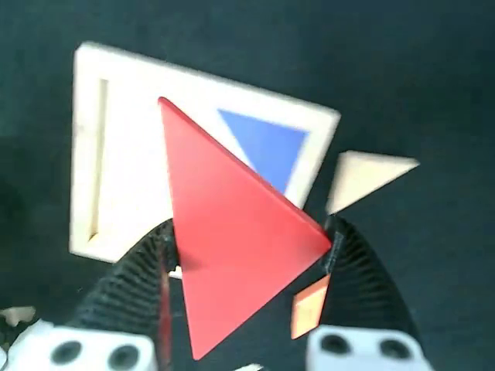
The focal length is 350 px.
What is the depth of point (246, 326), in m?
0.244
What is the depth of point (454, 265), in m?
0.213
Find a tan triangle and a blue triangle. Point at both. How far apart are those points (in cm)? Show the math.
Tan triangle: pixel (361, 173), depth ≈ 18.2 cm
Blue triangle: pixel (271, 144), depth ≈ 18.0 cm
Gap across the image ≈ 4.9 cm
Depth gap = 18.2 - 18.0 = 0.2 cm
Total distance = √(gap across the image² + depth gap²) = √(4.9² + 0.2²) = 4.9 cm
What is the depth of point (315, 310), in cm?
22.2
